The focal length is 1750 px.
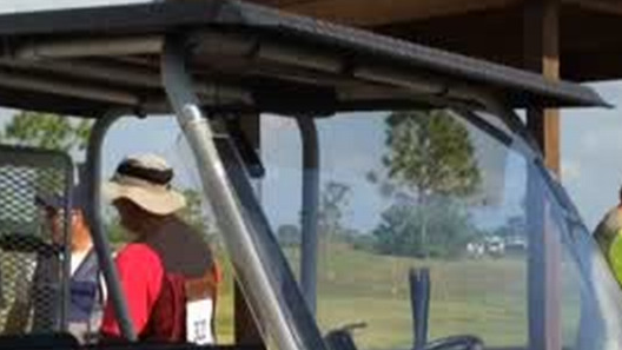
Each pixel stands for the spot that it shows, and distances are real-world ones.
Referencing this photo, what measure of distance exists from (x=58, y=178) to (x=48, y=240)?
21 centimetres

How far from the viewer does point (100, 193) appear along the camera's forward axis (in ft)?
19.3

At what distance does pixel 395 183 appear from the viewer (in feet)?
14.1

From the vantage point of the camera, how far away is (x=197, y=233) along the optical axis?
5453 mm

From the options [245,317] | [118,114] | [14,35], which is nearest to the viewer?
[14,35]

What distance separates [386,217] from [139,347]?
1.18 m

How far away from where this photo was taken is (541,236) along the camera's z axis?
170 inches

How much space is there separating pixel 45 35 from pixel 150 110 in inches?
70.0

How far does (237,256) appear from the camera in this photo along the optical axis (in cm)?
353

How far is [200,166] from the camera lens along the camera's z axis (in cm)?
354

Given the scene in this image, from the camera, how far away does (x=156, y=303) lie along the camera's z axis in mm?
6149

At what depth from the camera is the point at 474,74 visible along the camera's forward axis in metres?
4.13

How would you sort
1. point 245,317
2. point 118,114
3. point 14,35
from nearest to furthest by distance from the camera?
point 14,35, point 245,317, point 118,114

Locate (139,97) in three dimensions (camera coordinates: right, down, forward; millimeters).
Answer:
(-526, -238, 5382)

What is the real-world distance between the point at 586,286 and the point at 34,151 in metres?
2.00

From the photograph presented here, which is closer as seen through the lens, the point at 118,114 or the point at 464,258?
the point at 464,258

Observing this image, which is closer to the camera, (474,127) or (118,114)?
(474,127)

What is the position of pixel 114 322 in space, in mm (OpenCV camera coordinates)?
(-673, 504, 5976)

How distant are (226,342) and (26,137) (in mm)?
3663

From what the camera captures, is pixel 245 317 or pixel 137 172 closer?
pixel 245 317

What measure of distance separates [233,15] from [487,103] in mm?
1200

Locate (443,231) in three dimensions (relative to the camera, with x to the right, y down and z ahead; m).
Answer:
(0.33, 0.14, 4.31)

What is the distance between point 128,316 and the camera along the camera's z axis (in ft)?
19.7
